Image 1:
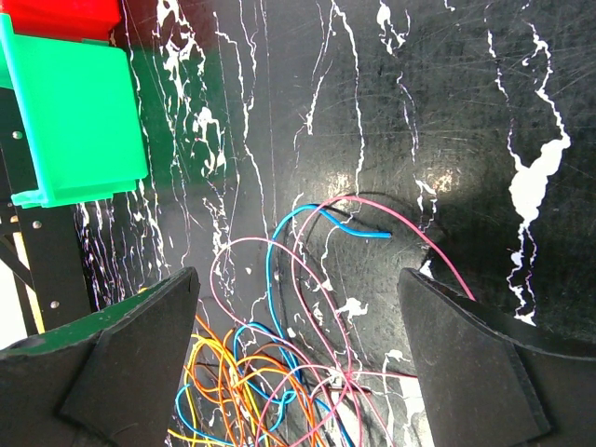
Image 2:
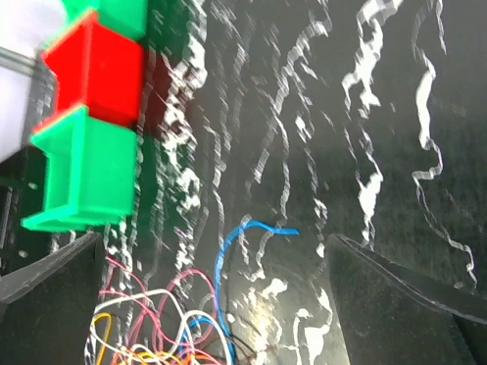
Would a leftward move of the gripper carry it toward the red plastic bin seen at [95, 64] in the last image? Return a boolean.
true

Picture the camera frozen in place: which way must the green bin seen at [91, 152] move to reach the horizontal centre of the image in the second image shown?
right

